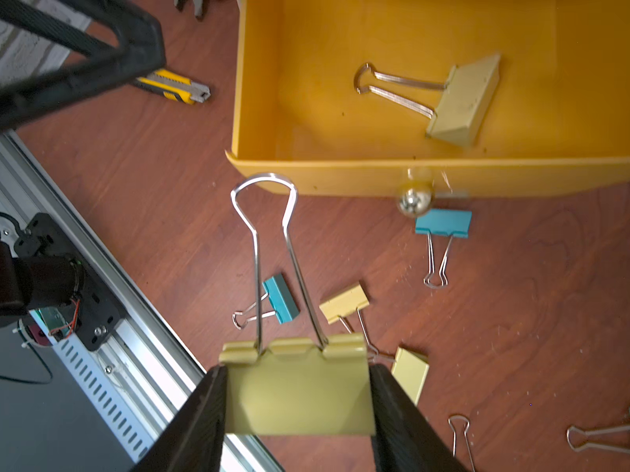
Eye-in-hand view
The distance between the lens and the stored clip at (461, 107) is 7.3 inches.
Relative to the camera, the carried clip at (295, 401) sits at a depth of 3.3 inches.
The estimated depth of the spot at pixel (510, 47) from the camera is 7.9 inches.
In this image, the depth of the spot at pixel (536, 40) is roughly 7.8 inches.
Between the spot at pixel (129, 322) and the spot at pixel (550, 246), the lens is nearest to the spot at pixel (550, 246).
